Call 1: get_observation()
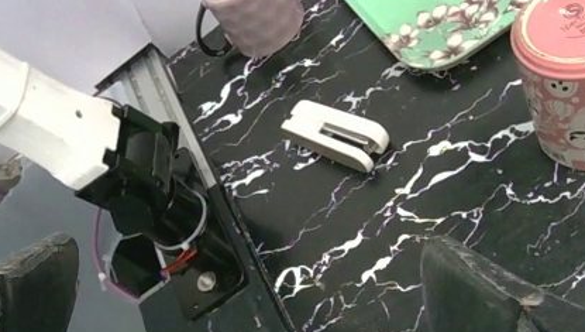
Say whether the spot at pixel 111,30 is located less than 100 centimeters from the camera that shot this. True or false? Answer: true
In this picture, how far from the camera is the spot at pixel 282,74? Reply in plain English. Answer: Roughly 66.7 centimeters.
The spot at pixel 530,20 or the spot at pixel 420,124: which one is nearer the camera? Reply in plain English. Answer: The spot at pixel 530,20, I think.
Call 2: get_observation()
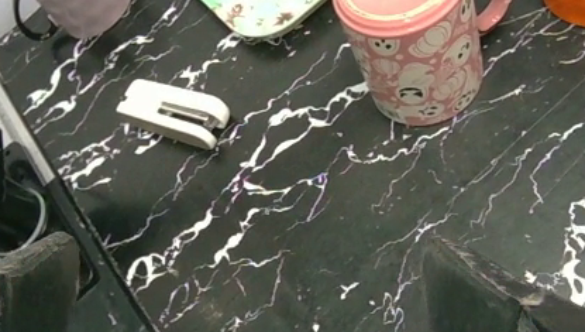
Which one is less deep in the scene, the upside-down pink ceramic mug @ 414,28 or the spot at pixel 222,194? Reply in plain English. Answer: The upside-down pink ceramic mug @ 414,28.
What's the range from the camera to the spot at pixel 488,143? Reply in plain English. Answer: Depth: 44.1 centimeters.
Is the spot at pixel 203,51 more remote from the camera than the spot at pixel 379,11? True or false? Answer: true
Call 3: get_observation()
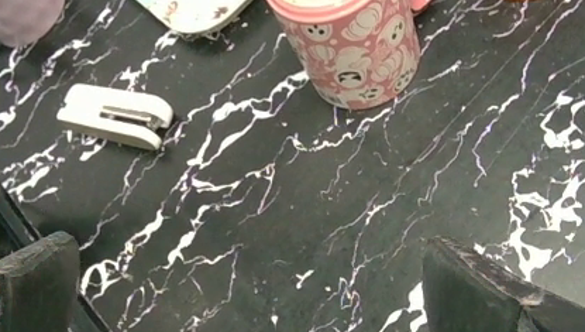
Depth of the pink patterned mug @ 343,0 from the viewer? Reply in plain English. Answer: 36.7 centimeters, roughly.
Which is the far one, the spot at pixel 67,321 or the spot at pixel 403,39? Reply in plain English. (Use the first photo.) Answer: My answer is the spot at pixel 403,39.
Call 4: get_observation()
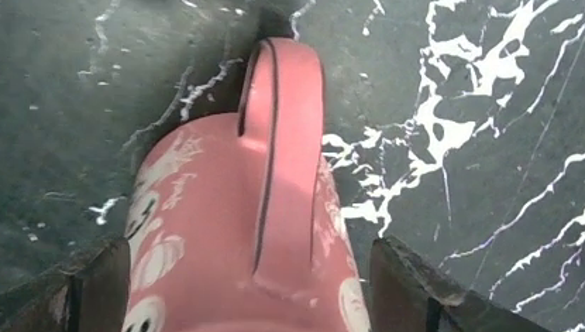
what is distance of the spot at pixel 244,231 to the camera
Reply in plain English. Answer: I'd estimate 17.8 centimeters.
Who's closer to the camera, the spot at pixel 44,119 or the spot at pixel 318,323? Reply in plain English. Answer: Closer: the spot at pixel 318,323
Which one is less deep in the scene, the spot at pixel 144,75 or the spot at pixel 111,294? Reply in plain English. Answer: The spot at pixel 111,294 is the nearer one.
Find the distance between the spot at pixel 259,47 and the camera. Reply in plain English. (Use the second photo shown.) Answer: Somewhere near 55.6 centimeters.
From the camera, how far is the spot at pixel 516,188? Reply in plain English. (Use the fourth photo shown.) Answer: It's roughly 27.8 centimeters from the lens.
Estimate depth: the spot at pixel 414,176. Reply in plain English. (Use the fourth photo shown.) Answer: The depth is 27.0 centimeters.
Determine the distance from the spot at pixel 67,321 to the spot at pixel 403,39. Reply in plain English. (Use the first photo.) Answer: Looks like 51.5 centimeters.
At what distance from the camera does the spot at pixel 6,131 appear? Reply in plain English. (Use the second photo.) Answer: About 63.5 centimeters from the camera.
